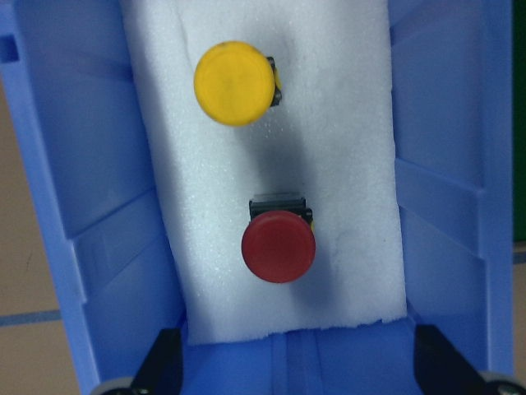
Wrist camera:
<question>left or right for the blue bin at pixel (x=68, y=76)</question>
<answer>Left.</answer>
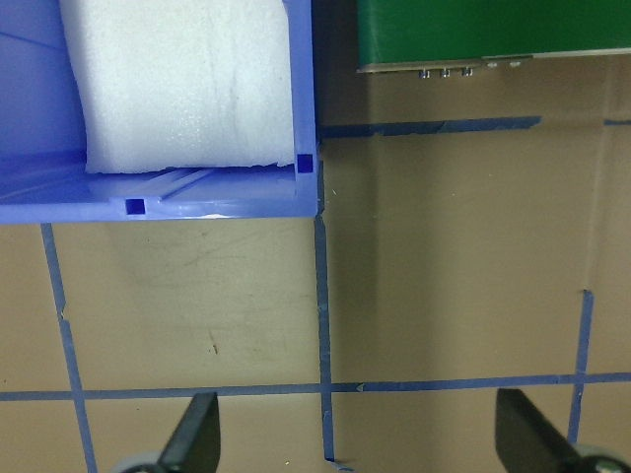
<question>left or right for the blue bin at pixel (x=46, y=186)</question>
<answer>Left.</answer>
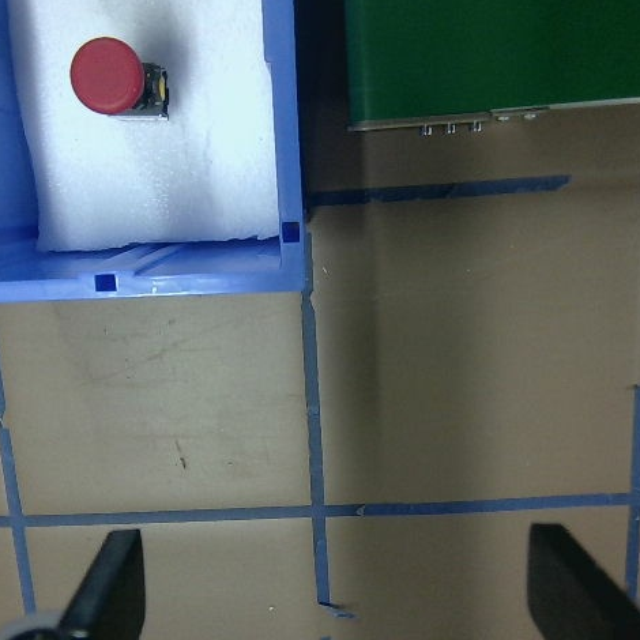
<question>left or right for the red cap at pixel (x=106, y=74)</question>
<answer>Left.</answer>
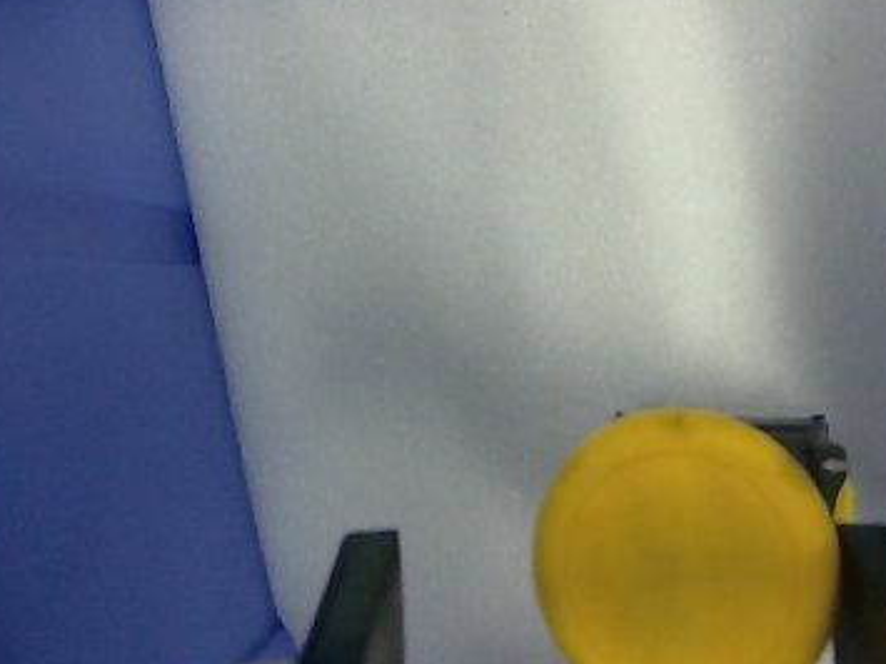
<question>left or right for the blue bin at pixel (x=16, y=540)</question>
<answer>Left.</answer>
